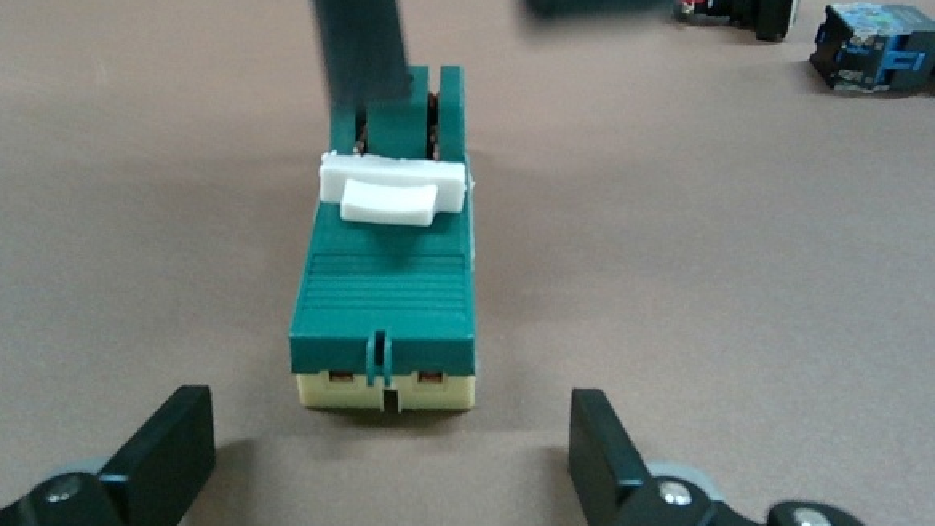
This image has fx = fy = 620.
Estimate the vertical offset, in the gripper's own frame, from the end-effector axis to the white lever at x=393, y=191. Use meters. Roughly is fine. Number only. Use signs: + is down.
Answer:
-0.06
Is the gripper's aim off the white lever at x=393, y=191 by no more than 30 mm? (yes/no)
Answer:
No.
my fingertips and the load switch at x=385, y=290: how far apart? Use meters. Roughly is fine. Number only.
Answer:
0.04
